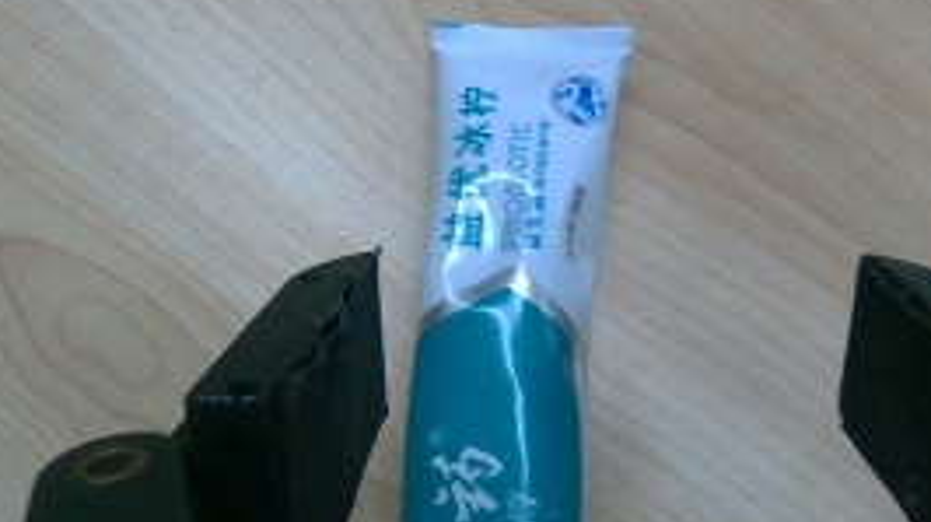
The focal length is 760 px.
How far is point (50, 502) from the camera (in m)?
0.061
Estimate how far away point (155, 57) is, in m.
0.175
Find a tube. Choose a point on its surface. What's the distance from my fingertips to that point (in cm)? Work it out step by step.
Where the fingertips would meet: pixel (608, 300), depth ≈ 11.2 cm
Tube: pixel (526, 78), depth ≈ 16.6 cm
Ahead = object depth - fingertip depth = 16.6 - 11.2 = 5.4 cm
Right of the fingertips ≈ -1.3 cm
Down from the fingertips ≈ -4.5 cm
Distance = sqrt(ahead^2 + right^2 + down^2) = sqrt(5.4^2 + (-1.3)^2 + (-4.5)^2) = 7.1 cm
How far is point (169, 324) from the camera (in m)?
0.158
